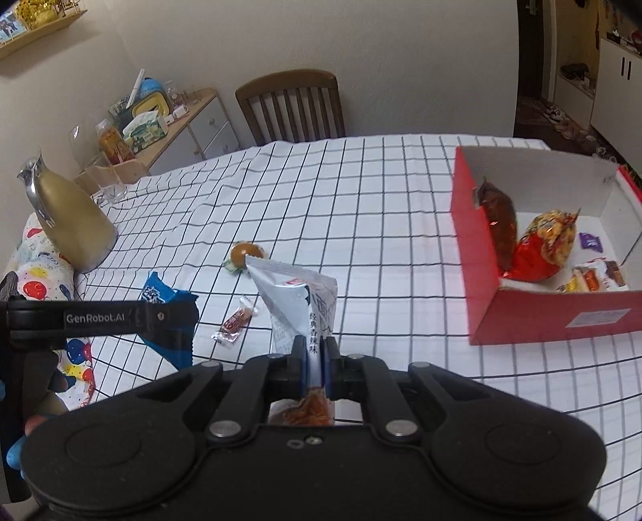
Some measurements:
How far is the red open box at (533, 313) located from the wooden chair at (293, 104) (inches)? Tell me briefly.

My estimate is 46.1 inches.

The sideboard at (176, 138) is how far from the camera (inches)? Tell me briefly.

It's roughly 32.7 inches from the lens.

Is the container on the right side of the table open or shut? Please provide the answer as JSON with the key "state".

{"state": "open"}

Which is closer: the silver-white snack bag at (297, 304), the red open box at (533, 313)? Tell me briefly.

That's the silver-white snack bag.

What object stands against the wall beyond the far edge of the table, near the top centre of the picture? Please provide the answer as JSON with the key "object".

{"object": "wooden chair"}

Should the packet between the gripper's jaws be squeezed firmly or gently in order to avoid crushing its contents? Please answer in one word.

Gently

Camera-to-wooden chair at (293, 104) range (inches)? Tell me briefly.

The camera is 42.6 inches from the wooden chair at (293, 104).

